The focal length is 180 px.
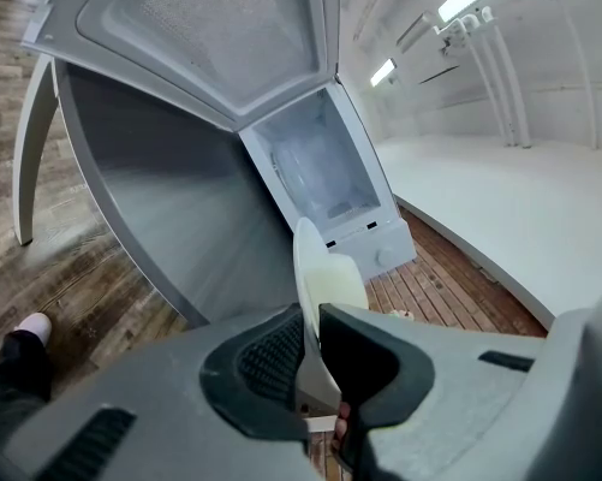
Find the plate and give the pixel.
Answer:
[321, 281]

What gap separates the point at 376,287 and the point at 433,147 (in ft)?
7.952

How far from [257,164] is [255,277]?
0.799 feet

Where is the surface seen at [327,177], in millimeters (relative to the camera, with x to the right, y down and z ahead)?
(93, -221, 607)

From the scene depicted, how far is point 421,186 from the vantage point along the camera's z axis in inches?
56.14

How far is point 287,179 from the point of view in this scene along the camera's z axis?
1.509 ft

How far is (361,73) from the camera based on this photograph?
3280 mm

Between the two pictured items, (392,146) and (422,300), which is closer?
(422,300)

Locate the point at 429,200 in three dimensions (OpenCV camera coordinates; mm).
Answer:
(999, -289, 1205)

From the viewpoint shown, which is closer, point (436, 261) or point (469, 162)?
point (436, 261)

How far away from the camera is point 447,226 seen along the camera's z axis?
909 mm

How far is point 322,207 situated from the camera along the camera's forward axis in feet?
2.026

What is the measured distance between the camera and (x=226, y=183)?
267mm

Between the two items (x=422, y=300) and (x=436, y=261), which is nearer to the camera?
(x=422, y=300)

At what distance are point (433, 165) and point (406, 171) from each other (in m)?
0.319

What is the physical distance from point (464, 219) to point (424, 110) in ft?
9.720

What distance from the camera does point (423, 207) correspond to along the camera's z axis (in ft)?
3.868

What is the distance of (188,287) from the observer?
0.140 meters
